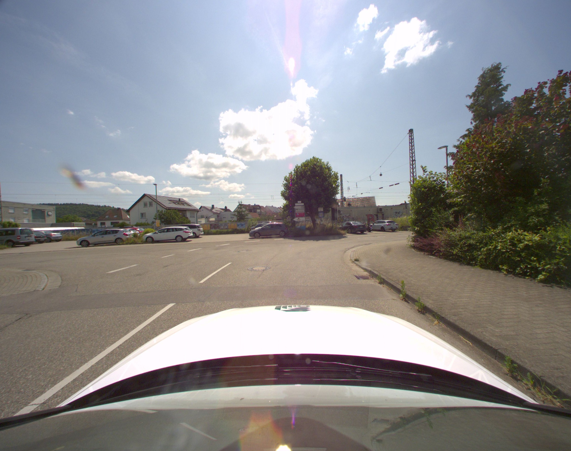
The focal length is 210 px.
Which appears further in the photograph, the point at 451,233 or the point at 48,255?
the point at 48,255

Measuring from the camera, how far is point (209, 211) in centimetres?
7442

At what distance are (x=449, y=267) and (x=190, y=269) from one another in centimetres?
846

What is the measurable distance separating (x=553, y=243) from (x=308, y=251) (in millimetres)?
8789

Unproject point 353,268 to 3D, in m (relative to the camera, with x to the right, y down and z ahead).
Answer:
(2.22, 1.50, 7.38)

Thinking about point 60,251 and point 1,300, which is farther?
point 60,251

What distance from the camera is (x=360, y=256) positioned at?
930cm

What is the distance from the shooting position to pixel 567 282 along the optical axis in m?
3.99

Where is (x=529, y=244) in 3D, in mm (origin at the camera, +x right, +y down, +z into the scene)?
(5242, 440, 4674)

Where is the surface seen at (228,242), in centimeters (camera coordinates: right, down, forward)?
(-566, 166, 1968)

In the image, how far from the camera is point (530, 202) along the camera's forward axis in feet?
17.7

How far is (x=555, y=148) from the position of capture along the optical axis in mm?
5456

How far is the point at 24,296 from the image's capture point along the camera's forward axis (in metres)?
5.66

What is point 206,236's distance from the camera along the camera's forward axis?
92.1ft

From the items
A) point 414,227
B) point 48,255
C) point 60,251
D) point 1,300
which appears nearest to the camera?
point 1,300

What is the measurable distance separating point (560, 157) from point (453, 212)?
4.20m

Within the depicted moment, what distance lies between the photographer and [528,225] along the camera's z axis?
4.85 m

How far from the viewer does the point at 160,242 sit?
20125 millimetres

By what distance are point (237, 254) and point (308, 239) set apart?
9519 millimetres

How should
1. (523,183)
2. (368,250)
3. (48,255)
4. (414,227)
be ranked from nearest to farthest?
(523,183) → (414,227) → (368,250) → (48,255)

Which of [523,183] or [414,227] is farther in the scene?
[414,227]

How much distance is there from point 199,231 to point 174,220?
26.9m

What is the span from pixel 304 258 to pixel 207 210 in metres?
71.7
